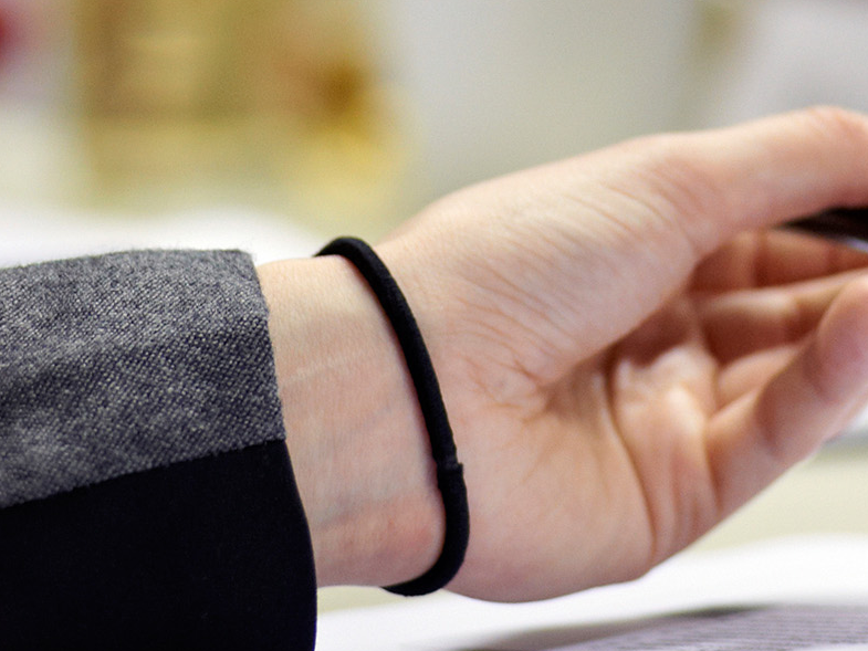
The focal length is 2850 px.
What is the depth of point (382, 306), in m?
0.505
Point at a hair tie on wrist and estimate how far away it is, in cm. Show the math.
Position in the image: (427, 411)
Edges: (367, 242), (453, 577)
Size in pixels = √((453 - 367)² + (577 - 242)²) = 346 px
Actual size ≈ 6.1 cm
Distance = focal length × actual size / size in pixels = 2850 × 6.1 / 346 = 50.2 cm
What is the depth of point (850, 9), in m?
0.852
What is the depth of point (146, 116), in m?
0.902
